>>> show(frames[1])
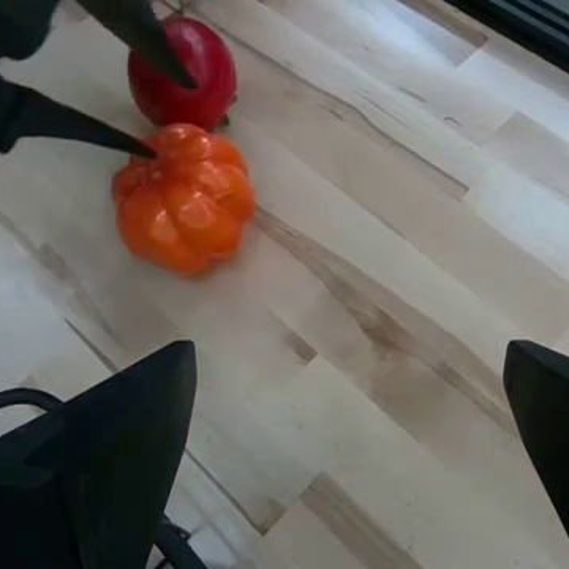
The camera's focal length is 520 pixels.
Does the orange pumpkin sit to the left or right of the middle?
Left.

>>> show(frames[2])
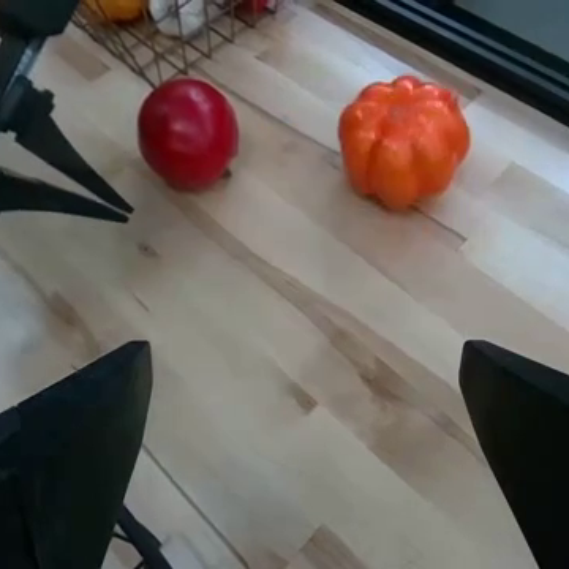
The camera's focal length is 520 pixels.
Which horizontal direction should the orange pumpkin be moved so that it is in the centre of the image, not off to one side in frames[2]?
Left.

